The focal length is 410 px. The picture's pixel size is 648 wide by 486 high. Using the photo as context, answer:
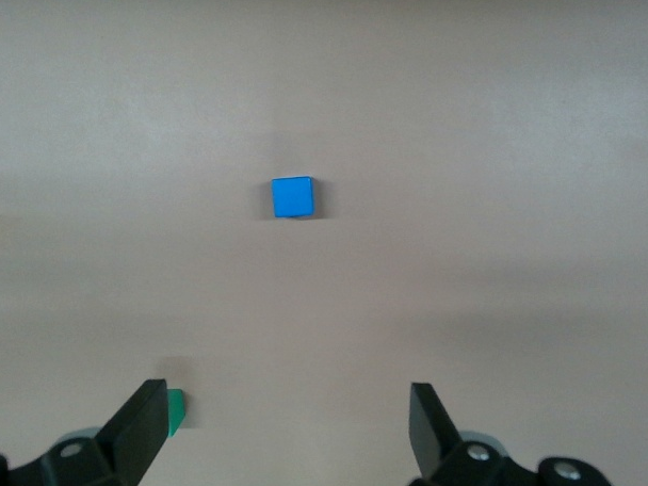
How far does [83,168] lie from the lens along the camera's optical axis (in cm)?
57.3

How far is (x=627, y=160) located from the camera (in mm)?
550

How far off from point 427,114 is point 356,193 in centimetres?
14.0

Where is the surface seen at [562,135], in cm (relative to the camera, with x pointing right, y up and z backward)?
(31.7, 14.3, -54.7)

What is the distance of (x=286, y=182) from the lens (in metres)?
0.522

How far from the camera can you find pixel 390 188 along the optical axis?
1.855ft

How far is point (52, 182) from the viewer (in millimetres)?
577

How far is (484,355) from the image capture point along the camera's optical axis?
0.598 meters

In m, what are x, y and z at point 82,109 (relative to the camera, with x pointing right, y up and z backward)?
(-0.332, 0.184, -0.560)

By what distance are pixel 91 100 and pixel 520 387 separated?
733 millimetres

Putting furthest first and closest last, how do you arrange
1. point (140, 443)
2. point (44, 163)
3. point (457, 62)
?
point (44, 163), point (457, 62), point (140, 443)

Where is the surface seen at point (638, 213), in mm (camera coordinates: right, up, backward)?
(429, 40, -561)

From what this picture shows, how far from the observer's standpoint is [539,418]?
0.610 metres

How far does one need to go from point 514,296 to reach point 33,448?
770mm

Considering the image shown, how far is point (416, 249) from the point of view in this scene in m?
0.577

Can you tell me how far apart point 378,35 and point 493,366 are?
487 millimetres

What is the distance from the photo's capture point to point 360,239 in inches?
22.74

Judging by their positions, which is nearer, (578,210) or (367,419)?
(578,210)

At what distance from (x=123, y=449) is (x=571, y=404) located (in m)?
0.671

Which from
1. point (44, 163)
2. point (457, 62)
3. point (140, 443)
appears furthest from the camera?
point (44, 163)

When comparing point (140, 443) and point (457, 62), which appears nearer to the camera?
point (140, 443)

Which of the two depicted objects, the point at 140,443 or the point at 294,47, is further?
the point at 294,47

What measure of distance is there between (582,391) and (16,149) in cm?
88.4
